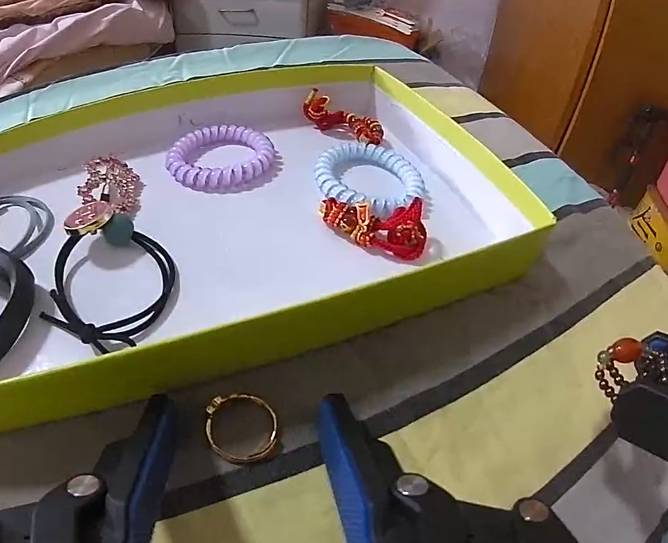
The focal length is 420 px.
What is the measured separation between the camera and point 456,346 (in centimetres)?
15.0

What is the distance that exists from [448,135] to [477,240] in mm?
56

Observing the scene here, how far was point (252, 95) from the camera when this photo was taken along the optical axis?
8.52 inches

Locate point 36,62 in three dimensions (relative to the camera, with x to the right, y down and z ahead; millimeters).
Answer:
(-561, -437, 601)

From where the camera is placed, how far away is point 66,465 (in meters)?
0.096

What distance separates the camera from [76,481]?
0.064 meters

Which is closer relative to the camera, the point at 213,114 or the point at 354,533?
the point at 354,533

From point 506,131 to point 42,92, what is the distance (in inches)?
13.64

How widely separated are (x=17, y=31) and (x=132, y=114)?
775mm

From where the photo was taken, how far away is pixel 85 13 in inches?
27.40

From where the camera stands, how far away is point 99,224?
0.140 metres

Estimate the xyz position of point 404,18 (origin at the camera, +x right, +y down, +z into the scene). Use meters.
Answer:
(0.285, -0.867, 1.248)

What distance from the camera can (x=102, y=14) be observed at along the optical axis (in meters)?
0.706

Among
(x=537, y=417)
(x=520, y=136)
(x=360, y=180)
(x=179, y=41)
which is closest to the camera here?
(x=537, y=417)

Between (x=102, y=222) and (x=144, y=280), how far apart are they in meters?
0.028

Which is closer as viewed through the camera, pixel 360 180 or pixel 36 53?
pixel 360 180

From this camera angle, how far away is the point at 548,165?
25.2 centimetres

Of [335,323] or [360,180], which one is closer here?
[335,323]

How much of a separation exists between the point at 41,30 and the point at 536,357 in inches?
37.54

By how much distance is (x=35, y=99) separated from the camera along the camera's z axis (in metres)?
0.236

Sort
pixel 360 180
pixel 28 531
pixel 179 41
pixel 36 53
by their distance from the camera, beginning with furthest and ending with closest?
pixel 179 41
pixel 36 53
pixel 360 180
pixel 28 531

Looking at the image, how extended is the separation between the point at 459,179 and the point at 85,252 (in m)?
0.177

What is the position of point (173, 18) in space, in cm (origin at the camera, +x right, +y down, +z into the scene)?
(-41.8, -74.2, 98.2)
